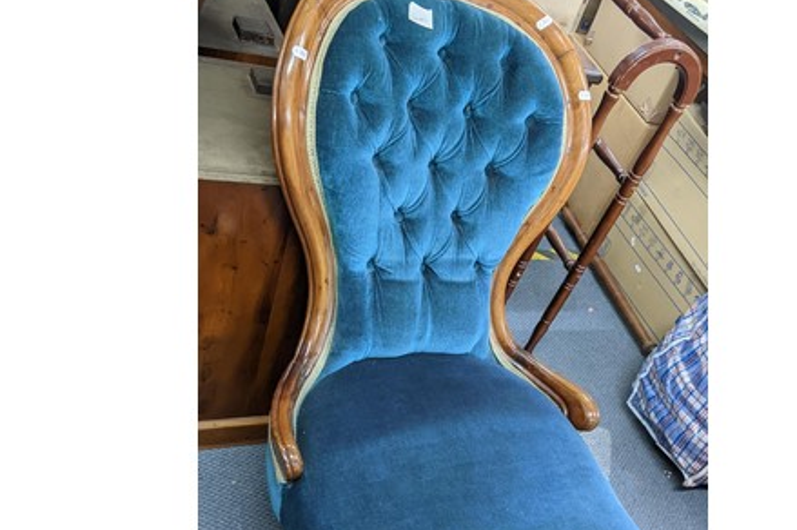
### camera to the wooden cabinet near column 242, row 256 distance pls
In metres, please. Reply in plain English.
The scene depth at the wooden cabinet near column 242, row 256 is 1.57 m.

